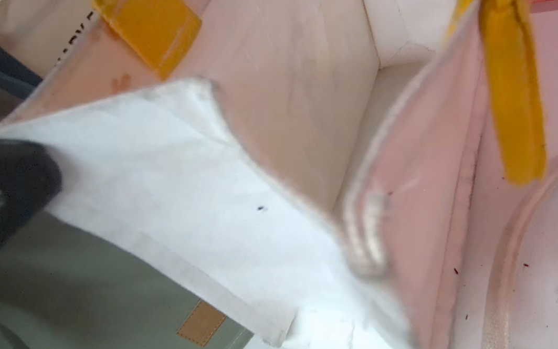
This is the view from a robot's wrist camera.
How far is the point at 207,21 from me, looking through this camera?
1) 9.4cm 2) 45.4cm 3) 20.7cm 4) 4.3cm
3)
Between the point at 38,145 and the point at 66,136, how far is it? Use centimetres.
1.4cm.
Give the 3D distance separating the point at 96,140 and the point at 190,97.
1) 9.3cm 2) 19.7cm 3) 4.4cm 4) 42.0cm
3)
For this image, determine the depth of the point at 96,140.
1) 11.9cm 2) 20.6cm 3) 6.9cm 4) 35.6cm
1)
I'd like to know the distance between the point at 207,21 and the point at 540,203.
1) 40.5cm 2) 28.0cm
2)
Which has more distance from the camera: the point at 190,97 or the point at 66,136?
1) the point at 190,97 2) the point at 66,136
2)
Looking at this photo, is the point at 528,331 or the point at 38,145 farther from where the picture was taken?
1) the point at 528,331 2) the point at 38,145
1)
